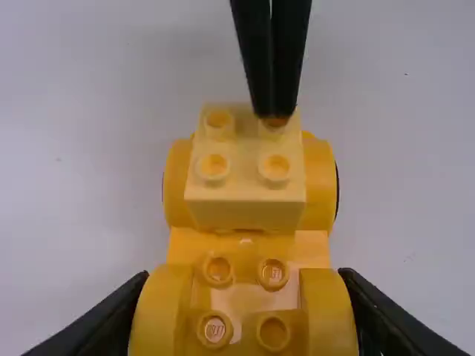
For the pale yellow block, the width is 33 millimeters.
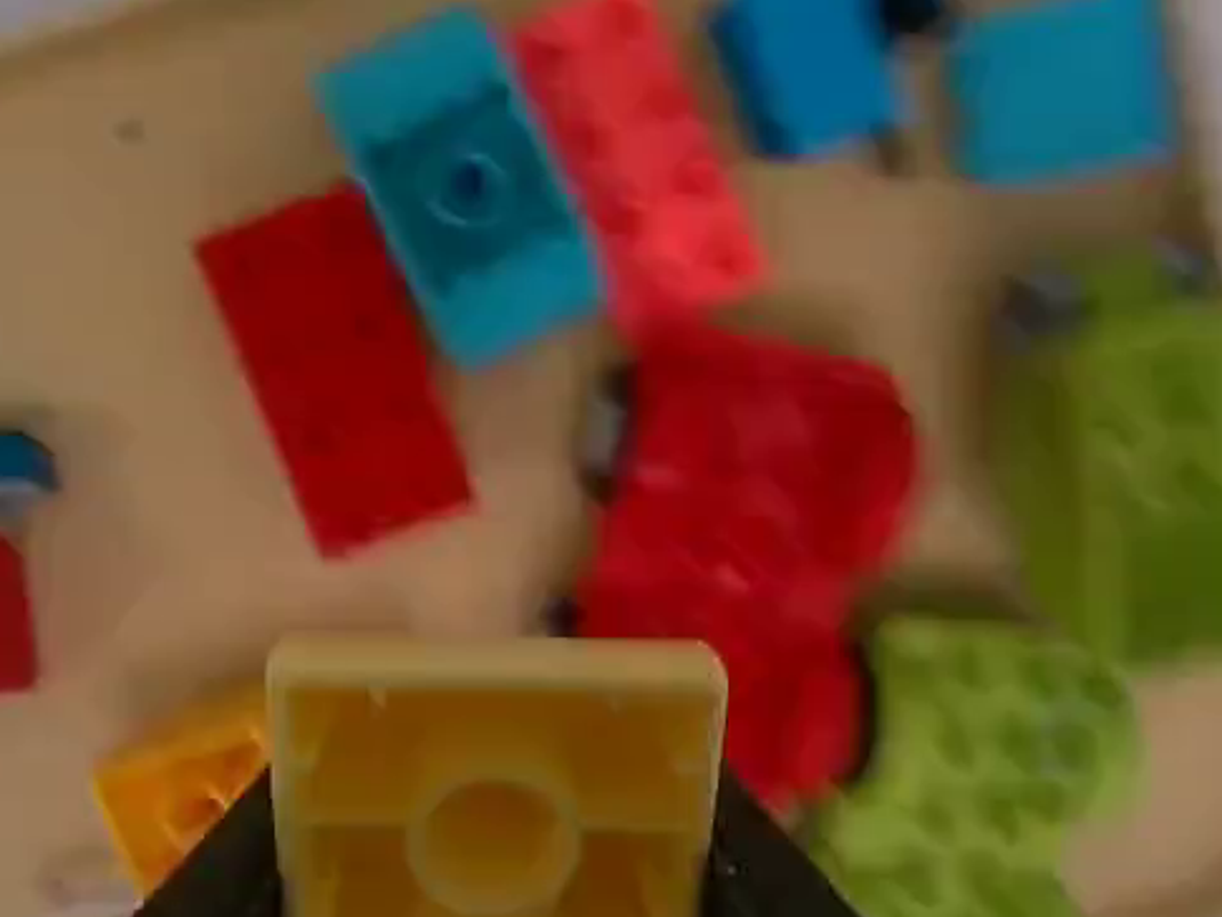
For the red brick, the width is 33 millimeters.
